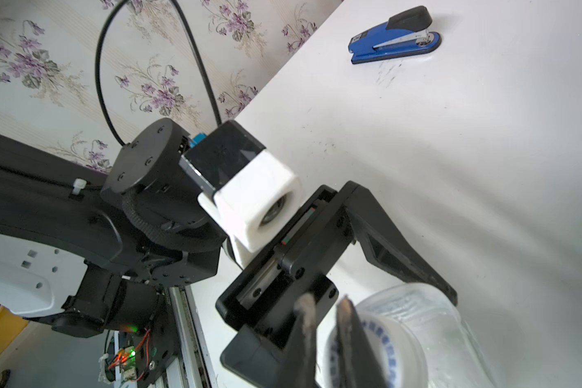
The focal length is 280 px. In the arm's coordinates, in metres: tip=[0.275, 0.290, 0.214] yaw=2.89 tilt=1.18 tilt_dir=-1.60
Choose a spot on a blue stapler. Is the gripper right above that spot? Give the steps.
Blue stapler: at (397, 38)
Going straight down, the gripper lands at: (437, 362)
Error right in the picture ≈ 0.040 m, after correcting for the viewing angle (in raw pixels, the point is left of the landing spot)
Error up in the picture ≈ 0.402 m
Picture right, in the arm's axes = (cos(yaw), sin(yaw)) = (cos(2.89), sin(2.89)) = (-0.969, 0.249)
Picture up, in the arm's axes = (-sin(yaw), cos(yaw)) = (-0.249, -0.969)
Move = error right × picture right + error up × picture up = 0.040 × (-0.969, 0.249) + 0.402 × (-0.249, -0.969) = (-0.139, -0.380) m
Target = tip + move = (0.275, 0.290) + (-0.139, -0.380) = (0.136, -0.090) m
Distance to move = √((-0.139)² + (-0.380)²) = 0.405 m
Lined up (within 0.02 m)? 0.405 ≥ 0.02, so no
